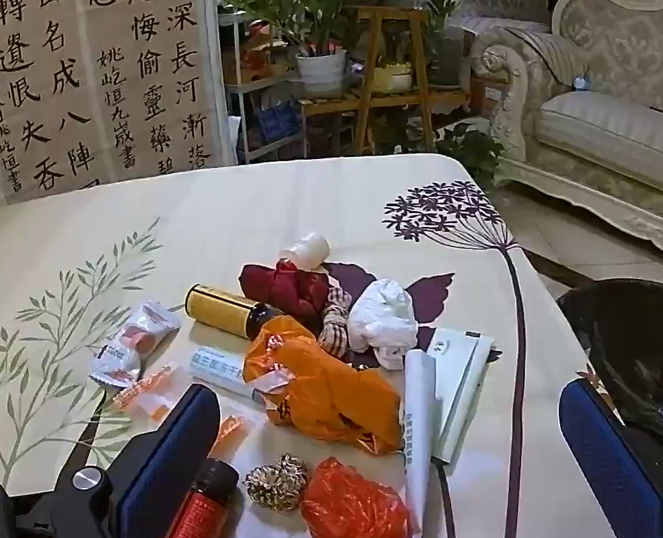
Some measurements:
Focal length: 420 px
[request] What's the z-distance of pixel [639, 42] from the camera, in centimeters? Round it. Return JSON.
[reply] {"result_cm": 134}
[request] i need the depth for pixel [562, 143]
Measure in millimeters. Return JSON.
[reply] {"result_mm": 1311}
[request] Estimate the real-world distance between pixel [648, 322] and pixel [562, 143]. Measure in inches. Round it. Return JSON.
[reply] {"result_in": 46}
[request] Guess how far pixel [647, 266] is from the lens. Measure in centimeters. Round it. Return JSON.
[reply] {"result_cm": 121}
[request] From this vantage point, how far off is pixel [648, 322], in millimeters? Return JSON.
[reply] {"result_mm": 381}
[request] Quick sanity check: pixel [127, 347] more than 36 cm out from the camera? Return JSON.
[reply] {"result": false}
